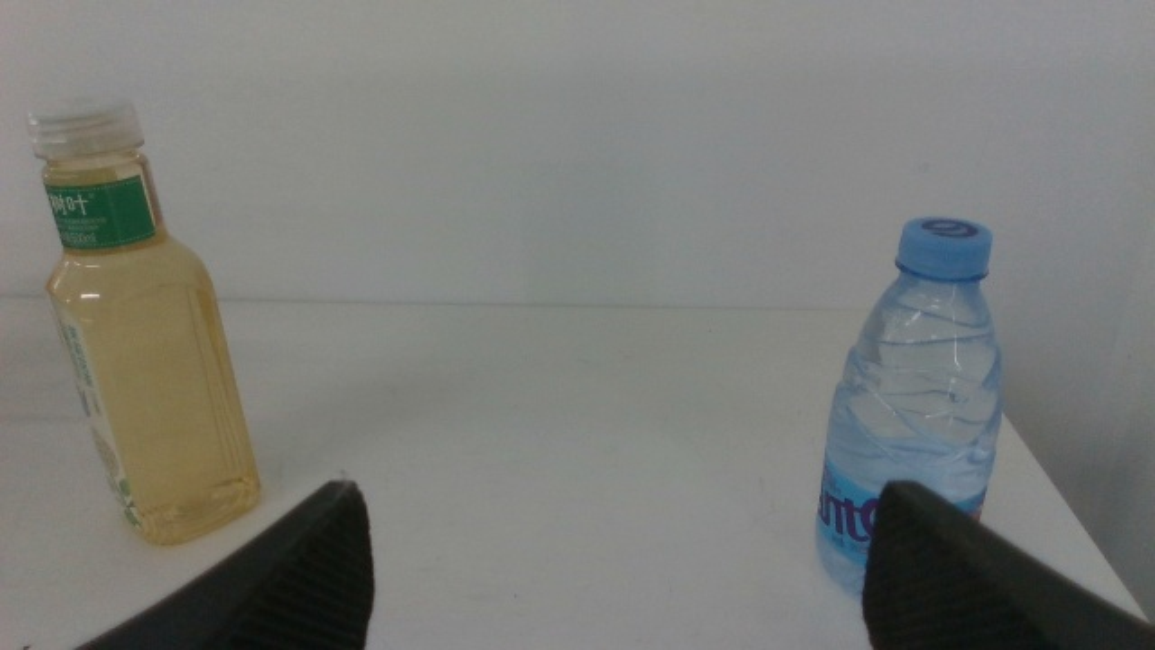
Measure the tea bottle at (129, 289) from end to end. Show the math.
Real span ≈ 20.5 cm
Endpoints: (77, 110), (202, 535)
Span in the image = √((202 − 77)² + (535 − 110)²) = 443 px
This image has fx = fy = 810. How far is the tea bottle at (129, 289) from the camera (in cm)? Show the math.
Distance from the camera = focal length × real span ÷ span in the image = 810 × 20.5 ÷ 443 = 37.5 cm
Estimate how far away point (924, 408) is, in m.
0.302
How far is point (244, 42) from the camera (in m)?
0.586
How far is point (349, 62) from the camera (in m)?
0.585
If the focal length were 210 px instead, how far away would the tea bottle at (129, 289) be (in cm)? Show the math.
Distance from the camera = focal length × real span ÷ span in the image = 210 × 20.5 ÷ 443 = 9.7 cm
